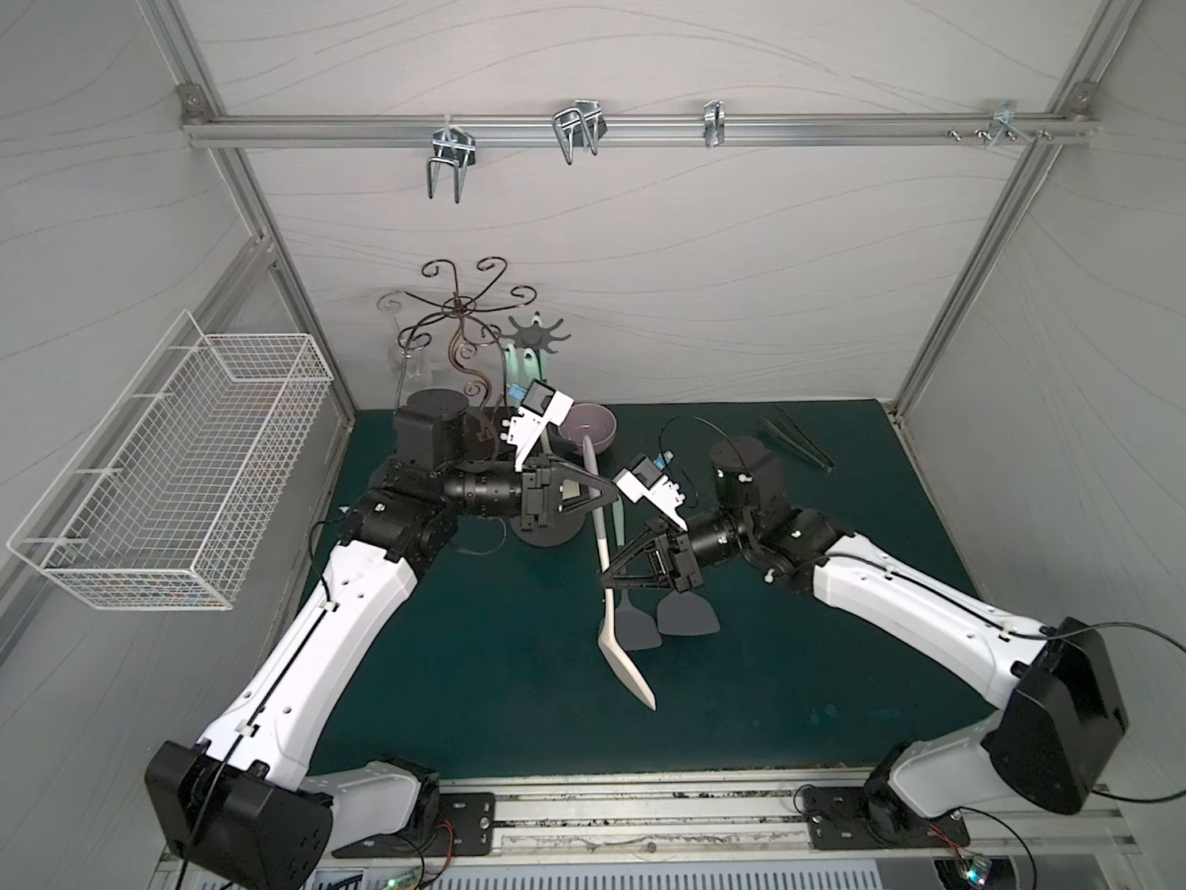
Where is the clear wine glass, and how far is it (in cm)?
(411, 365), 100.2 cm
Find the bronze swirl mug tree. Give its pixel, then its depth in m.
(476, 353), 1.017 m
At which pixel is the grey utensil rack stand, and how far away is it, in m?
(535, 334), 0.766 m
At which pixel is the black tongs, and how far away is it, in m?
(813, 454), 1.159 m
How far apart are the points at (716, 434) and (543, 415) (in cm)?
17.2
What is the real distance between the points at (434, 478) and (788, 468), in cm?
82.9
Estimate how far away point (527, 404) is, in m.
0.58
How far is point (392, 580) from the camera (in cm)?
47.9
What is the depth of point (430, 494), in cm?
54.9
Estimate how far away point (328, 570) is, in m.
0.48
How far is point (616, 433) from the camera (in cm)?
113.4
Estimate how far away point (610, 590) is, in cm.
64.6
